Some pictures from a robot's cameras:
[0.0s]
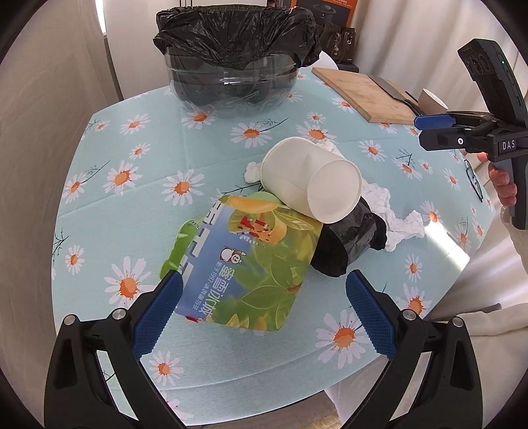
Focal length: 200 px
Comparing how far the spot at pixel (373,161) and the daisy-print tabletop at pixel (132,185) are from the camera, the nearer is the daisy-print tabletop at pixel (132,185).
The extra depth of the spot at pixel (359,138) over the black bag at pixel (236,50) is 128 mm.
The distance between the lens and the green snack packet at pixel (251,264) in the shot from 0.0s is 130 mm.
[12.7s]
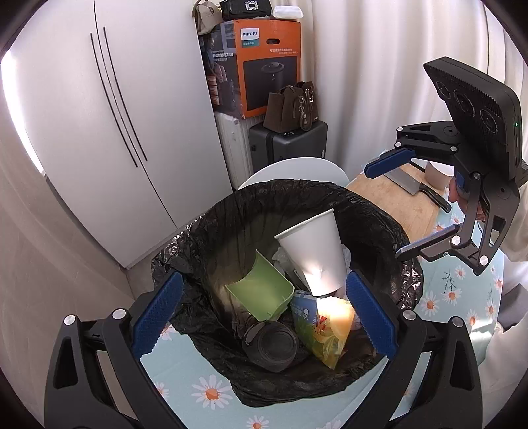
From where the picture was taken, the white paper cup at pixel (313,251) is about 223 mm away.
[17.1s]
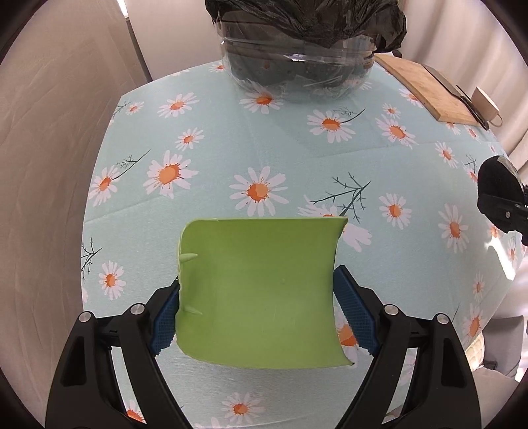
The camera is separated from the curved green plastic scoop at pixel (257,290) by 101 mm.
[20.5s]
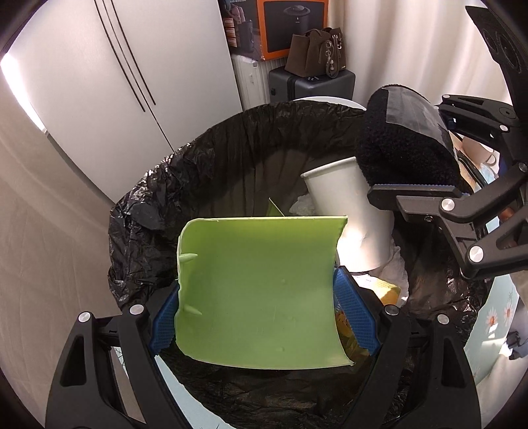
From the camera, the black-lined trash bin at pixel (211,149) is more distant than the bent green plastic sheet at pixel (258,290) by 53 mm.
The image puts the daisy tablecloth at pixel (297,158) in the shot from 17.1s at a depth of 208 mm.
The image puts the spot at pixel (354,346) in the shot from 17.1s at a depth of 132 mm.
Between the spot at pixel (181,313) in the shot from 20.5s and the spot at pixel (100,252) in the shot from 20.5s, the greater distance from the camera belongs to the spot at pixel (100,252) in the shot from 20.5s.
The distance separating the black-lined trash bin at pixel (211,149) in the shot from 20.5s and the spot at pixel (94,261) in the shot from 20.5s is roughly 771 mm.
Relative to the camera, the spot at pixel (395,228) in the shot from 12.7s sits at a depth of 189 mm.
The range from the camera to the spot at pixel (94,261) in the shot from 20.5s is 566 mm.
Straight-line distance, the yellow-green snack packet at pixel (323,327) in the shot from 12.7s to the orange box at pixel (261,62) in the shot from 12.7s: 1038 mm.
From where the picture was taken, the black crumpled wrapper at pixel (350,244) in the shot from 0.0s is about 157 mm away.
